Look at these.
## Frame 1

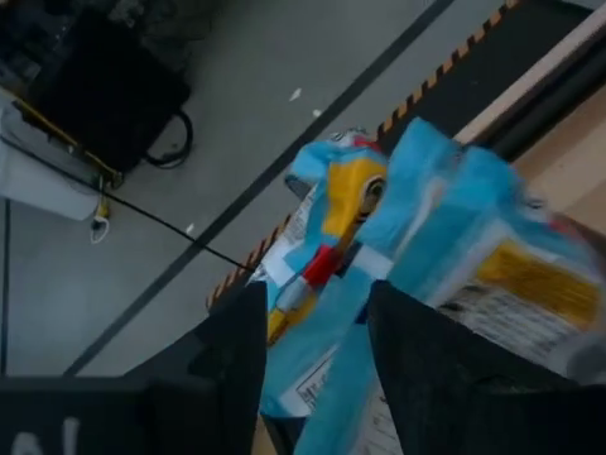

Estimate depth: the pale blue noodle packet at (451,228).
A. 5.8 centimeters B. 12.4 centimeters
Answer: B
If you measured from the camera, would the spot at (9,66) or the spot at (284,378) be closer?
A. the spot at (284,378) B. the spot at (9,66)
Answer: A
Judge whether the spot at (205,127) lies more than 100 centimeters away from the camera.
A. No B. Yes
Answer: B
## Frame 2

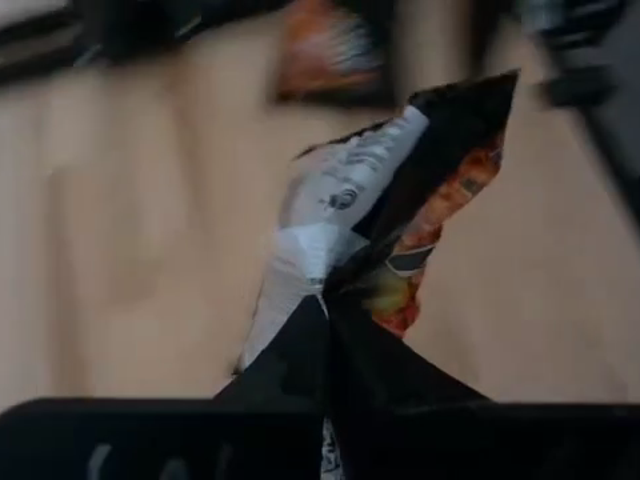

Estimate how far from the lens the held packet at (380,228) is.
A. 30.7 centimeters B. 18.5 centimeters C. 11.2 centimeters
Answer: C
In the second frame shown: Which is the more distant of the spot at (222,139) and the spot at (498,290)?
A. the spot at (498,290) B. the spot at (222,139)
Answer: B
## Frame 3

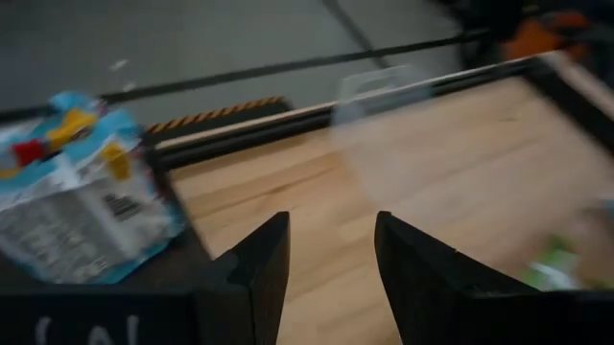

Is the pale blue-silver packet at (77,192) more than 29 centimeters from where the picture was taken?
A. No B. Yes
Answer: A
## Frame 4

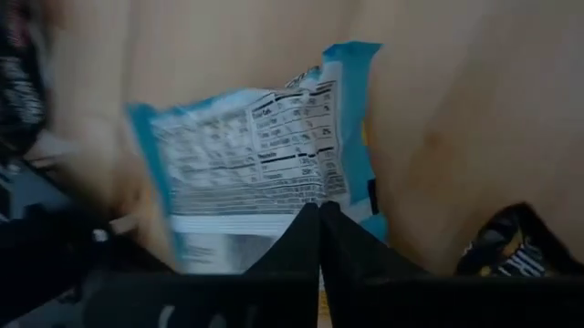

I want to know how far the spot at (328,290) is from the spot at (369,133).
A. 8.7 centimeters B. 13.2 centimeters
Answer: A
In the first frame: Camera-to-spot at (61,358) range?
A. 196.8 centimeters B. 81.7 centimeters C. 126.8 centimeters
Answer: A
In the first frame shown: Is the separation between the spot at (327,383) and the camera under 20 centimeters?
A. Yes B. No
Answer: A
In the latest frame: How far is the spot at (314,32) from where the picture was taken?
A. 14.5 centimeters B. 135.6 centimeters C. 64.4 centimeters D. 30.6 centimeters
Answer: A
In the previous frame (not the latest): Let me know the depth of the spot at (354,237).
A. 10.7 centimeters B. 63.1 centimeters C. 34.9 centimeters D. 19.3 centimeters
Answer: C
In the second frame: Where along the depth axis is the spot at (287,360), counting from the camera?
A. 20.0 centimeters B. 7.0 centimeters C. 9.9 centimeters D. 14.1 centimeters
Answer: B
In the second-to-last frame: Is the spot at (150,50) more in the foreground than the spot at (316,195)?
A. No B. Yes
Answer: A
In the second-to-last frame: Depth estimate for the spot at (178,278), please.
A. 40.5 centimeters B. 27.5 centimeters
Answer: B
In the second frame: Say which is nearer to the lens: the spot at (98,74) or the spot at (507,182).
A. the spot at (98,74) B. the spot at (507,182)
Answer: B
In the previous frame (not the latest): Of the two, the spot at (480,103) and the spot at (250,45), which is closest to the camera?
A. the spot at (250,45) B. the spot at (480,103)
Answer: B
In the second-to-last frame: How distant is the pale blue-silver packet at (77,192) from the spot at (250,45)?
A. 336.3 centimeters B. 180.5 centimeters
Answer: B
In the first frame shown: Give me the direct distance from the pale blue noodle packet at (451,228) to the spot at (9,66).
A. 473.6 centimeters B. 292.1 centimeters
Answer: B
